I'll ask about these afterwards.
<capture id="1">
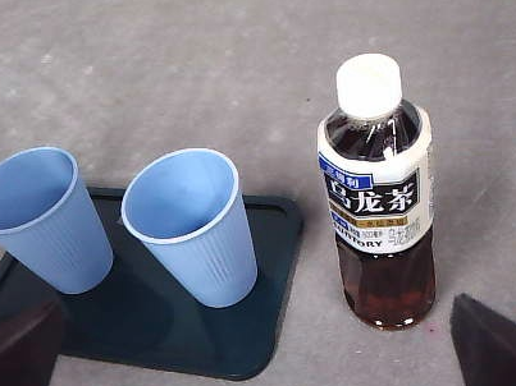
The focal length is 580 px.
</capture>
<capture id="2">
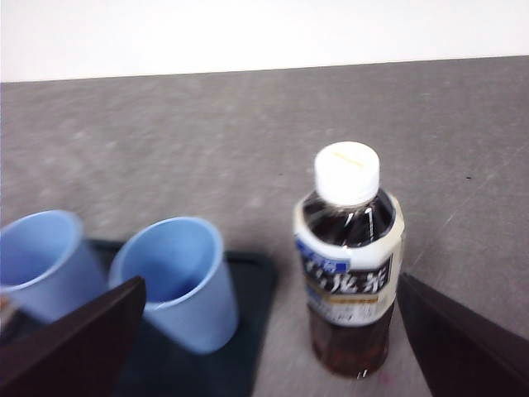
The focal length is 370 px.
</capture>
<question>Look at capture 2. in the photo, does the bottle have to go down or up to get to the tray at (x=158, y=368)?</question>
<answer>down</answer>
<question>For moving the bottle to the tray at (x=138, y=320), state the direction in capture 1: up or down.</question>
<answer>down</answer>
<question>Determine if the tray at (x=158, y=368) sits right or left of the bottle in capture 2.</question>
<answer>left</answer>
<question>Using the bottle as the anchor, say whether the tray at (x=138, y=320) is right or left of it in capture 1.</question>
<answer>left</answer>
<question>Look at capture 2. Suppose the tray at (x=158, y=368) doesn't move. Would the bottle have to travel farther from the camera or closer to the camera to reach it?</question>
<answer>farther</answer>
